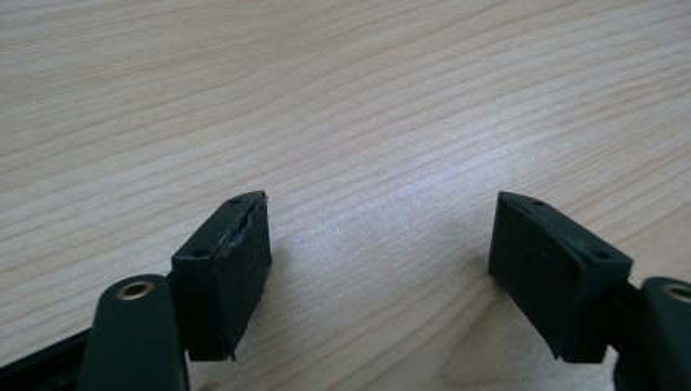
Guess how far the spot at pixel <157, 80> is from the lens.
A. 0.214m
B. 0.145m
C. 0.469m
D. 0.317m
B
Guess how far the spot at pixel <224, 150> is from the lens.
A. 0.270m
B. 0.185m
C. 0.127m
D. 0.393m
C
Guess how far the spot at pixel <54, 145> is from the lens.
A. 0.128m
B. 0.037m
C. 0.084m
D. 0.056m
A
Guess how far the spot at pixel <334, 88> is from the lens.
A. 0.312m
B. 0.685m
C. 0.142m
C
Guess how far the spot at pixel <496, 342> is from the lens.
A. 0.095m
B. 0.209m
A
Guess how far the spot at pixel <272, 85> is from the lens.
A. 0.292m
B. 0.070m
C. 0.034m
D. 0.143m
D
